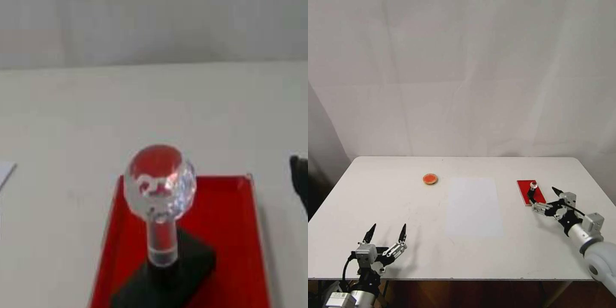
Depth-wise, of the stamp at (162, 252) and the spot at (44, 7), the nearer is the stamp at (162, 252).
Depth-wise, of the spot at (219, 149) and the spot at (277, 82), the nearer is the spot at (219, 149).
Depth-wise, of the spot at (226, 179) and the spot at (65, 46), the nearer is the spot at (226, 179).
